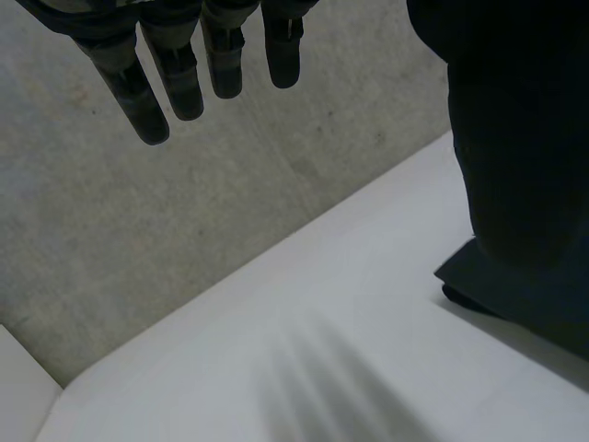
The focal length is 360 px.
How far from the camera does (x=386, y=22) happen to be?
2.410 ft

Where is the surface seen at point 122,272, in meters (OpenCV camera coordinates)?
(-0.315, 0.088, 0.657)

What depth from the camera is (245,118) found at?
0.68m

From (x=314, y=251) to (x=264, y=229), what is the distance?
159 millimetres

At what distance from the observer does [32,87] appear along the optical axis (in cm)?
57.7

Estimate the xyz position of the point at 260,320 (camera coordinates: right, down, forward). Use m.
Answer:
(-0.046, 0.130, 0.485)

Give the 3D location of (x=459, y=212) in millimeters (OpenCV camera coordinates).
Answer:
(215, -15, 471)

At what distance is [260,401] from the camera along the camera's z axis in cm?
35.0

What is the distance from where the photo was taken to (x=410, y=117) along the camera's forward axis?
0.78 m

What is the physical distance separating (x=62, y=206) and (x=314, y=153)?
1.531 ft

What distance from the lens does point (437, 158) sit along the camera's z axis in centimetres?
68.3

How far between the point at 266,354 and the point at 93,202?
1.403ft

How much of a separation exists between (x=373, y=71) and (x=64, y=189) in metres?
0.62

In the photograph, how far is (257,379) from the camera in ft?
1.25

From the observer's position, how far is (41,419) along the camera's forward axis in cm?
54.9

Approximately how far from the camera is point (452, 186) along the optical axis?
1.790 feet

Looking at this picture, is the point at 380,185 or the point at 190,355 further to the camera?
the point at 380,185

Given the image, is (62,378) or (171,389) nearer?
(171,389)

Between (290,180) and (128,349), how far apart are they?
1.410 feet

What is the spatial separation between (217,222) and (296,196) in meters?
0.17
